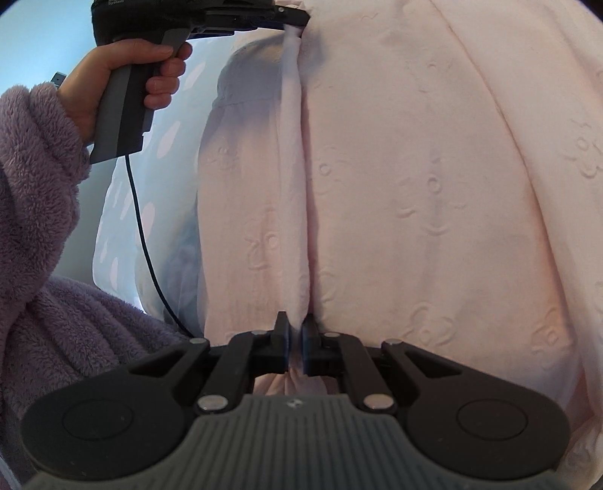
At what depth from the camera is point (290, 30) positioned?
7.46 inches

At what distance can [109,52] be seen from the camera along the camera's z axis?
0.448 ft

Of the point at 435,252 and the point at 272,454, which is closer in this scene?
the point at 272,454

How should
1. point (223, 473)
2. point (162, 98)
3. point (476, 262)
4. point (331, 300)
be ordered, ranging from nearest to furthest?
point (223, 473) < point (476, 262) < point (331, 300) < point (162, 98)

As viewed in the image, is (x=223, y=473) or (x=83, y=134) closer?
(x=223, y=473)

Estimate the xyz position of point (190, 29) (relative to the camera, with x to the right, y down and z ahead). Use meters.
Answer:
(-0.090, -0.187, 0.165)

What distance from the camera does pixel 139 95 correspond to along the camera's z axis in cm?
17.6

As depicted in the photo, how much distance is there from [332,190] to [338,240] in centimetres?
2.9

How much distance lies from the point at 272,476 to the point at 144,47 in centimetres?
25.5

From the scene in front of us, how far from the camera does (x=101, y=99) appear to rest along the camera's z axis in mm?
160

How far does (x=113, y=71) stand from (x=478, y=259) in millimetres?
278

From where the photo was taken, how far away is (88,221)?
4.146 feet

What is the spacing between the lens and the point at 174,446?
0.043 meters

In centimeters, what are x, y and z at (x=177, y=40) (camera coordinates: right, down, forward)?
(-10.0, -17.9, 16.8)

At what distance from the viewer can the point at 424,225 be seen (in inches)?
4.89

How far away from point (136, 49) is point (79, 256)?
1.518m

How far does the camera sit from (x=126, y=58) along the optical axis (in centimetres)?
14.7
